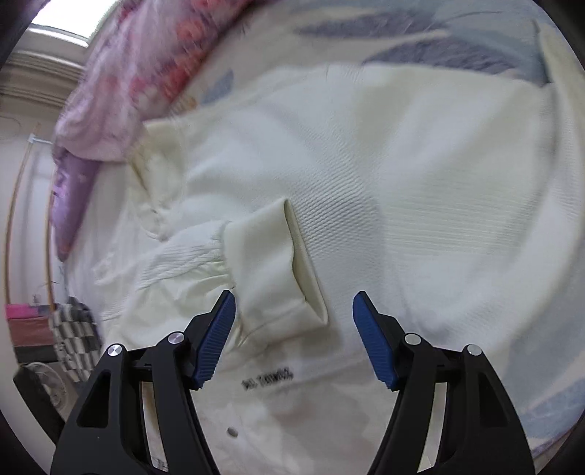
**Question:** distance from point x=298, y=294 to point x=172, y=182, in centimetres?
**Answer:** Roughly 23.6 centimetres.

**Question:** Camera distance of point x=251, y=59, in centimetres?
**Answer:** About 23.3 centimetres.

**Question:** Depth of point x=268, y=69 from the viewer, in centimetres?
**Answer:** Point x=268, y=69 sits about 22.1 centimetres away.

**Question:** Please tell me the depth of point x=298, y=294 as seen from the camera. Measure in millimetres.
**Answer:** The camera is 167 millimetres from point x=298, y=294.

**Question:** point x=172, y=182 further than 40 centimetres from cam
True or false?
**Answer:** false

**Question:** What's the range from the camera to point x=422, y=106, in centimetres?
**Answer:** Approximately 14.4 centimetres.

